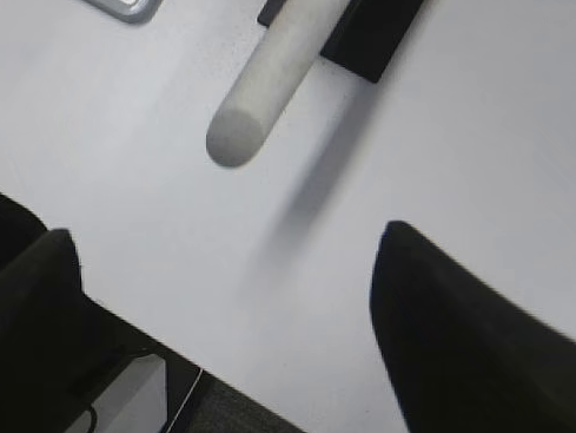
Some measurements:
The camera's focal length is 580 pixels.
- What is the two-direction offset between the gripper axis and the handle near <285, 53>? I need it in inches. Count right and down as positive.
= (0.8, -1.0)
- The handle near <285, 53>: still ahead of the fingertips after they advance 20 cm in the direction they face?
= no
